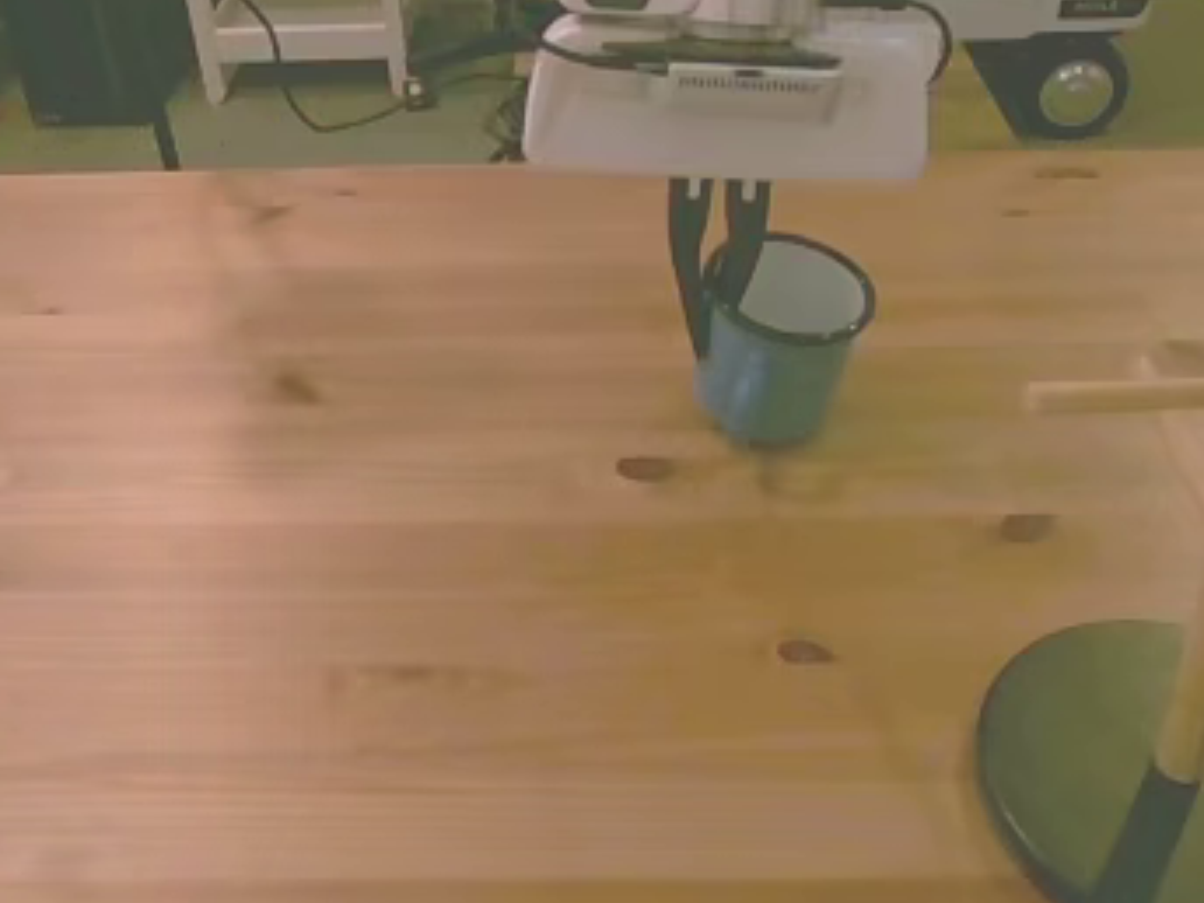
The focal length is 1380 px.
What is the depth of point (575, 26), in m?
0.647
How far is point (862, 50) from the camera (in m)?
0.661
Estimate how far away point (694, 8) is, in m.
0.632
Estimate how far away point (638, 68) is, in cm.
66.4
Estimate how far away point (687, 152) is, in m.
0.675
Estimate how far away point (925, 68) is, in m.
0.666
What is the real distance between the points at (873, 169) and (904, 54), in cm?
5.8
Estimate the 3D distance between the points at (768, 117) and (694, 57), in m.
0.047
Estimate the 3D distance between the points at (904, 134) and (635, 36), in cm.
14.3
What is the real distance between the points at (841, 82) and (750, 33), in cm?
5.6
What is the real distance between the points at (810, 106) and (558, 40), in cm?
12.7
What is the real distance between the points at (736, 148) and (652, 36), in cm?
7.2
